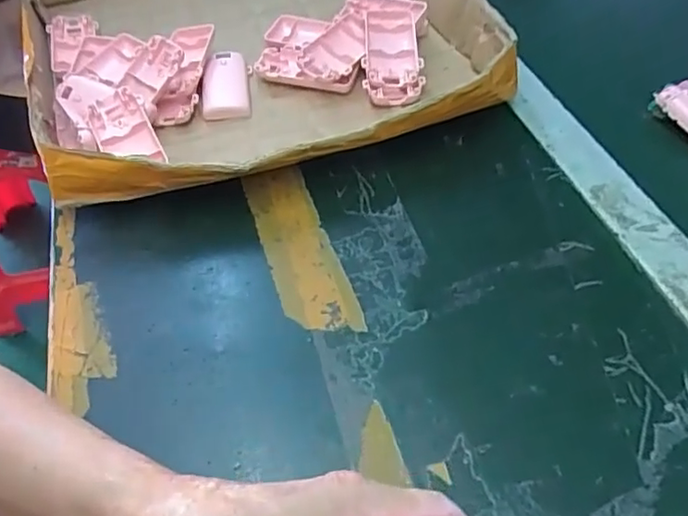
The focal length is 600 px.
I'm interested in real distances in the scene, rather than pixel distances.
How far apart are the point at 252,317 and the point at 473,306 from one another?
0.146 meters

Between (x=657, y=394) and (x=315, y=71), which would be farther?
(x=315, y=71)

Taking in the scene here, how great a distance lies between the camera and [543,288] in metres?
0.430

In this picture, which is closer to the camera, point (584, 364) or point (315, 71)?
point (584, 364)

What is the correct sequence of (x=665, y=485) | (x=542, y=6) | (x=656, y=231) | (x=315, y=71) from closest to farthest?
(x=665, y=485) < (x=656, y=231) < (x=315, y=71) < (x=542, y=6)

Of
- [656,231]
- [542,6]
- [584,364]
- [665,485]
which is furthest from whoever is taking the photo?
[542,6]

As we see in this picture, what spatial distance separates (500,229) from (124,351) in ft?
0.920

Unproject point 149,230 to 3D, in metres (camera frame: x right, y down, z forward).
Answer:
(-0.154, -0.022, 0.454)

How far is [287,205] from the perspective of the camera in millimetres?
467

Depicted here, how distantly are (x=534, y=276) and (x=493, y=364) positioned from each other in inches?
3.18

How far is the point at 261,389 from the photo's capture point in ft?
1.216

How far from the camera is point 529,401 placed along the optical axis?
1.234 ft

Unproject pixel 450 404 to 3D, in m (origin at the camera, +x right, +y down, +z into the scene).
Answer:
(0.059, 0.085, 0.372)

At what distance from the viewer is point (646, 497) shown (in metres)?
0.347

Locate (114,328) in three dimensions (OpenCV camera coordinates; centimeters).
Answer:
(-15.7, 4.8, 39.3)

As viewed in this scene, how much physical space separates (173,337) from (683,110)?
1.440ft

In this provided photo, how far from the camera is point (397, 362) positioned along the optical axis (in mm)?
389

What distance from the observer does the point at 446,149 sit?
1.679ft

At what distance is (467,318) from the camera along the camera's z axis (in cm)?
41.1

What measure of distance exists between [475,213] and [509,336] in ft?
0.358

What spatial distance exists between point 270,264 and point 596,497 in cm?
23.6

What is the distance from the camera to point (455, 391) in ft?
1.241

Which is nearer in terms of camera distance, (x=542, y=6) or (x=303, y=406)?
(x=303, y=406)
